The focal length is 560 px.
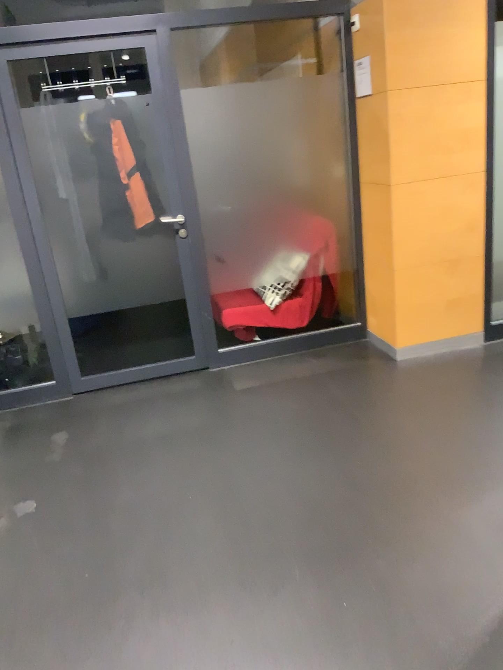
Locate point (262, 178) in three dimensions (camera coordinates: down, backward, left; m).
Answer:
(-0.94, -3.51, -0.07)

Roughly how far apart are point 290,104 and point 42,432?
244 cm

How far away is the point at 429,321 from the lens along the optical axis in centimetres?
352

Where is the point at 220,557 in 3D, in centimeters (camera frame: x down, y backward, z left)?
(83, -202, 11)

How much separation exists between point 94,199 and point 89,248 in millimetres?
301

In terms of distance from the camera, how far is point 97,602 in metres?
1.88

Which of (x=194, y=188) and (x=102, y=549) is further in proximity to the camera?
(x=194, y=188)

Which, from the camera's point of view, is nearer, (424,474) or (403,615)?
(403,615)

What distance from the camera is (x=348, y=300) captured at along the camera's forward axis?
4059mm

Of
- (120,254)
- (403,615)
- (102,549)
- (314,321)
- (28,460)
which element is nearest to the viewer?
(403,615)

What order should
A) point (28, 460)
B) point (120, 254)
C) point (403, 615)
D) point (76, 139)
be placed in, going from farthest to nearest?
1. point (120, 254)
2. point (76, 139)
3. point (28, 460)
4. point (403, 615)

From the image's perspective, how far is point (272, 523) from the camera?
7.12 ft

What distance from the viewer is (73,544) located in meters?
2.18

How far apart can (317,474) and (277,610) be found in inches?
30.2

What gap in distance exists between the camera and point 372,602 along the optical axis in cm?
175

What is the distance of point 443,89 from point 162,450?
2476 millimetres

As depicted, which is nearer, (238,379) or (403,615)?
(403,615)

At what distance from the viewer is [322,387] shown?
10.8 ft

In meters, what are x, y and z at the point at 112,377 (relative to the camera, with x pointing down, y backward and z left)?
(0.32, -3.67, 0.90)

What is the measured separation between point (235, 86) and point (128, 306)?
150 cm

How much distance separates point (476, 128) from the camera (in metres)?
3.23

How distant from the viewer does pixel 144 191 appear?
134 inches

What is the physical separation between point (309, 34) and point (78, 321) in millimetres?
2609
